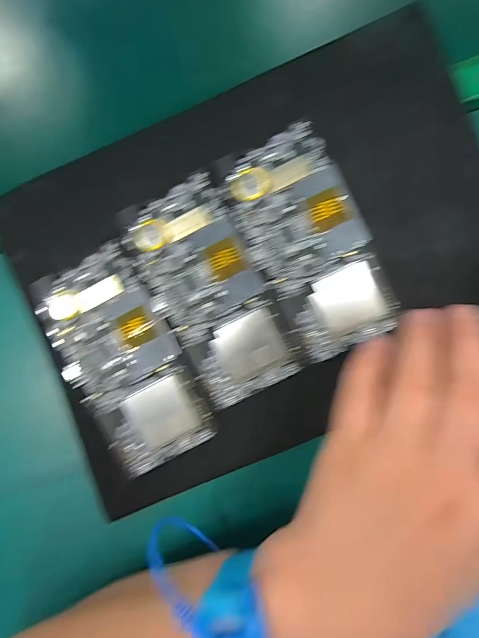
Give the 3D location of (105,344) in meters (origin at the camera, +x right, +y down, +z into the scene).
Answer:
(-0.095, 0.018, 0.235)

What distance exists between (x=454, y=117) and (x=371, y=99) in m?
0.056

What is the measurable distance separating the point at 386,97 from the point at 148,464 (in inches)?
11.85

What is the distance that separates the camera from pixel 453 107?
0.732 feet

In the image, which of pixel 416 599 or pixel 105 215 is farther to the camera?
pixel 105 215

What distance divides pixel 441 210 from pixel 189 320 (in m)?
0.189

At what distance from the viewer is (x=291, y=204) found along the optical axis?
0.226 metres

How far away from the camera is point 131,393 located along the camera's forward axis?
23.2cm

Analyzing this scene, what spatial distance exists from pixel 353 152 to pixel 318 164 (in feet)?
0.120

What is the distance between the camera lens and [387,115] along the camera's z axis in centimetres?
22.6

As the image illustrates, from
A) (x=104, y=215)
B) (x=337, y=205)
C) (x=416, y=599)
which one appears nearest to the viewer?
(x=416, y=599)

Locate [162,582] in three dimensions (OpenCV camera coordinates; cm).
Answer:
(-3.6, 12.4, 15.5)

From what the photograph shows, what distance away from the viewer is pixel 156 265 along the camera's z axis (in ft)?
0.764

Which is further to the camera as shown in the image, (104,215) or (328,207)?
(104,215)

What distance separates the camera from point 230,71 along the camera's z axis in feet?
2.433

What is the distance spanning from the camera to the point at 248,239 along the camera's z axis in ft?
0.755

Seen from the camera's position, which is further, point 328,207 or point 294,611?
point 328,207

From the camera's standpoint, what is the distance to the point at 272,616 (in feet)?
0.450

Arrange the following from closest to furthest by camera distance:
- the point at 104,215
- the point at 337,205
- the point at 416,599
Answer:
the point at 416,599
the point at 337,205
the point at 104,215

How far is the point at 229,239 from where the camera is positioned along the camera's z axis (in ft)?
0.756

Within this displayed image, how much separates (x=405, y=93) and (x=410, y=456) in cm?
22.5

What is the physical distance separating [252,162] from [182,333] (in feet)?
0.419

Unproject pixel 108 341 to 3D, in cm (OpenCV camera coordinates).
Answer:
(-9.3, 1.6, 23.5)
